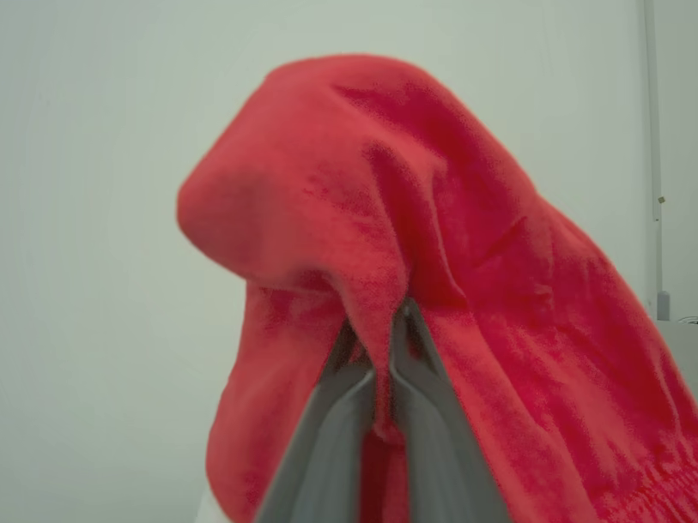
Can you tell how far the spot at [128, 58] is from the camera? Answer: The spot at [128, 58] sits about 48.8 centimeters away.
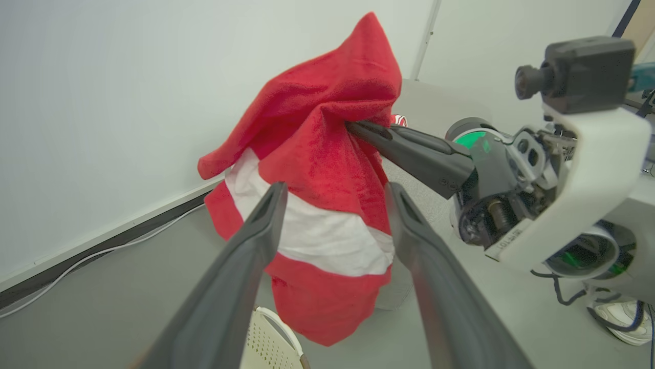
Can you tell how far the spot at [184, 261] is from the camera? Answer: The spot at [184, 261] sits about 62.0 centimeters away.
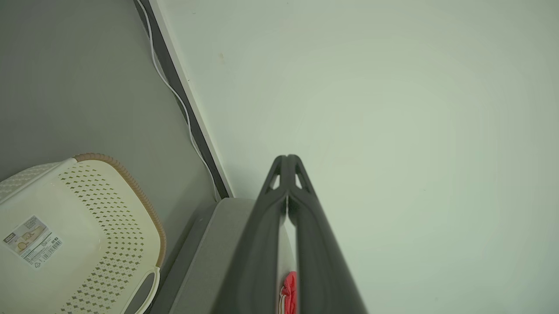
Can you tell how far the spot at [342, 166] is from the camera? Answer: The spot at [342, 166] sits about 72.2 centimeters away.
